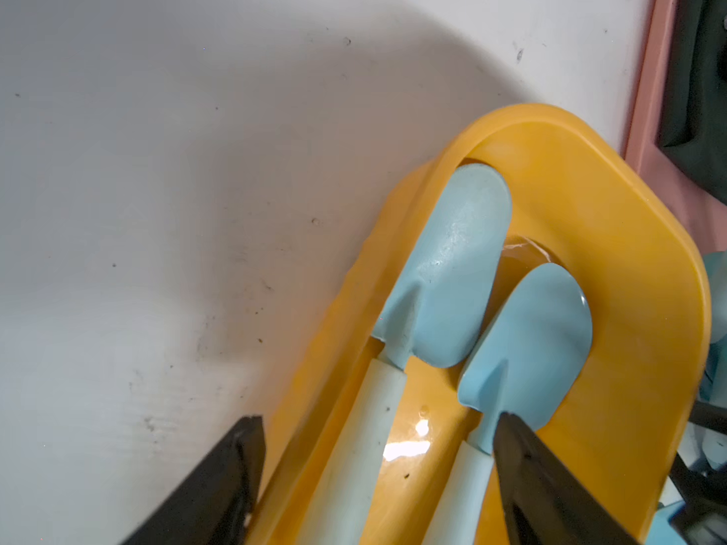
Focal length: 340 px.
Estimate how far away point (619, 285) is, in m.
0.174
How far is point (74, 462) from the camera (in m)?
0.125
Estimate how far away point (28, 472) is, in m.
0.120
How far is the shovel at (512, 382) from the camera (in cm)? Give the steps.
Real span ≈ 12.5 cm
Endpoints: (440, 497), (576, 282)
Apparent span = sqrt((576 - 440)^2 + (497 - 282)^2) = 254 px
Distance = focal length * real span / apparent span = 340 * 12.5 / 254 = 16.7 cm
